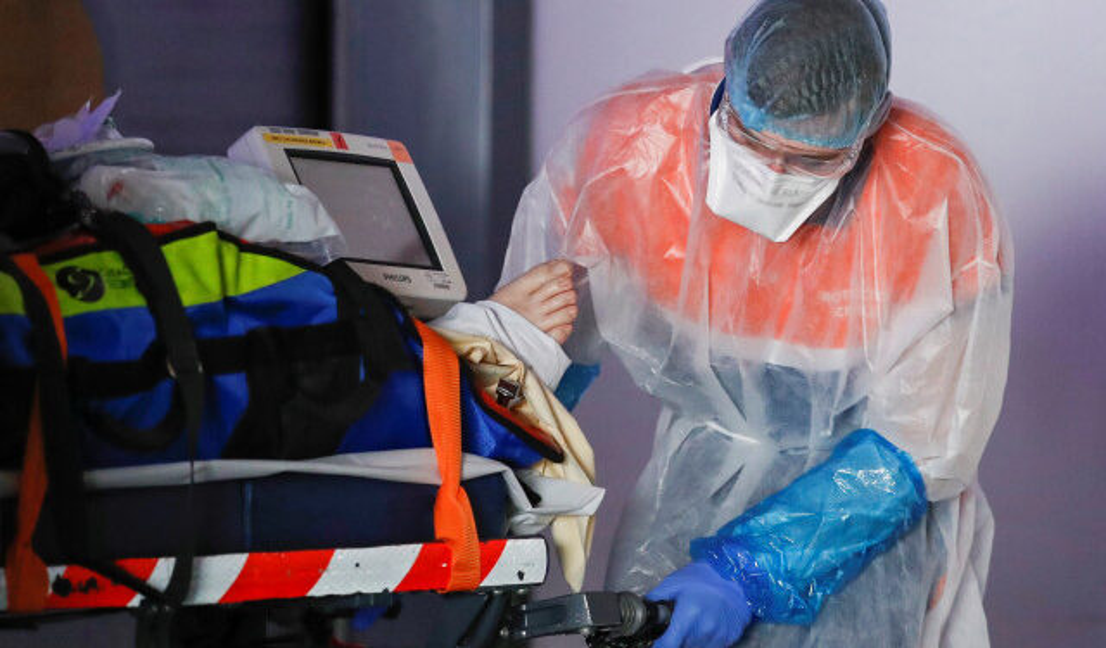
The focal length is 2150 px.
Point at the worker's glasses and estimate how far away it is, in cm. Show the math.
Pixel: (788, 156)
Opposite edges: (721, 123), (847, 171)
Size in the image = sqrt((847 - 721)**2 + (171 - 123)**2) = 135 px
Physical size ~ 15.6 cm
Depth = focal length * physical size / size in the image = 2150 * 15.6 / 135 = 248.4 cm
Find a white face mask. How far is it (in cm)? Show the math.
Pixel: (759, 189)
Opposite edges: (711, 163), (809, 216)
Size in the image = sqrt((809 - 711)**2 + (216 - 163)**2) = 111 px
Physical size ~ 13.1 cm
Depth = focal length * physical size / size in the image = 2150 * 13.1 / 111 = 253.7 cm
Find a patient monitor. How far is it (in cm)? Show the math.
Pixel: (368, 208)
Opposite edges: (254, 127), (464, 298)
Size in the image = sqrt((464 - 254)**2 + (298 - 127)**2) = 271 px
Physical size ~ 33.4 cm
Depth = focal length * physical size / size in the image = 2150 * 33.4 / 271 = 265.0 cm
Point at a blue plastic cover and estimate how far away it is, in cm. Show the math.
Pixel: (819, 529)
Opposite edges: (742, 583), (913, 463)
Size in the image = sqrt((913 - 742)**2 + (583 - 463)**2) = 209 px
Physical size ~ 24.3 cm
Depth = focal length * physical size / size in the image = 2150 * 24.3 / 209 = 250.0 cm
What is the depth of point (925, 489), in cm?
252.8
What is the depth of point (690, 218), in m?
2.62
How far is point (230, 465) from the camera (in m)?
2.09
